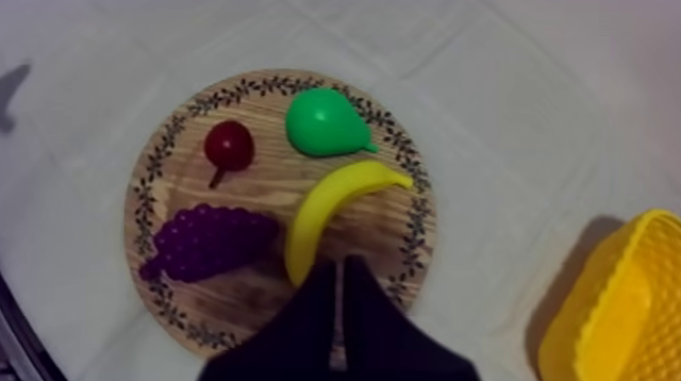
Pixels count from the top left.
- I want to know how far the yellow basket at pixel (625, 313) is from the banana at pixel (332, 205).
- 0.367 meters
- Okay, the yellow basket at pixel (625, 313) versus the surface at (39, 344): which one's closer to the camera?
- the surface at (39, 344)
- Camera-to-pear at pixel (326, 123) range?
- 0.364 meters
- What's nearer the camera in this picture, the banana at pixel (332, 205) or the surface at (663, 131)?
- the banana at pixel (332, 205)
- how far between the wooden board at pixel (143, 205) and the surface at (88, 182)
- 0.078 meters
